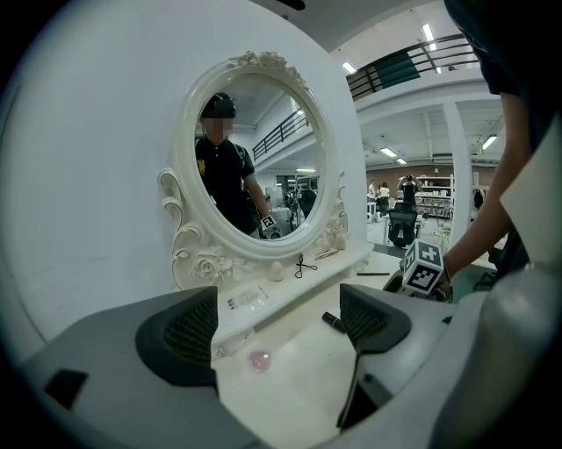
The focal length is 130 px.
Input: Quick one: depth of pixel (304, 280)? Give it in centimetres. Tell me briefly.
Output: Pixel (304, 280) lies at roughly 36.4 centimetres from the camera.
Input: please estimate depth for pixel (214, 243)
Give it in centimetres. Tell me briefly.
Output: The estimated depth of pixel (214, 243) from the camera is 30.2 centimetres.
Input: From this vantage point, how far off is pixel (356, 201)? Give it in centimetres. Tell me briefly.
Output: The camera is separated from pixel (356, 201) by 68.4 centimetres.
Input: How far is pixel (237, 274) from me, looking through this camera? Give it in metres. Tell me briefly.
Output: From the viewpoint of this photo, pixel (237, 274) is 0.345 metres away.
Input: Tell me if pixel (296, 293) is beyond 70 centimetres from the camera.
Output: no
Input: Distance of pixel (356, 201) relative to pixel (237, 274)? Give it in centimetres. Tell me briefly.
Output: A straight line from pixel (237, 274) to pixel (356, 201) would be 69.8 centimetres long.
